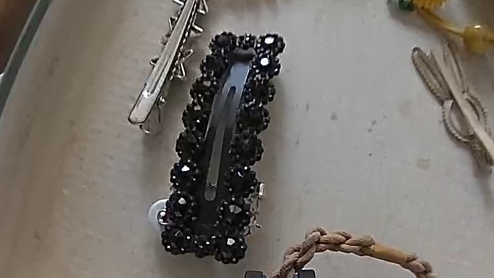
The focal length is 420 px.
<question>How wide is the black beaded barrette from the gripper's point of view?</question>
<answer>28 mm</answer>
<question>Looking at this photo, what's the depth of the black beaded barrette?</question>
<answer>130 mm</answer>
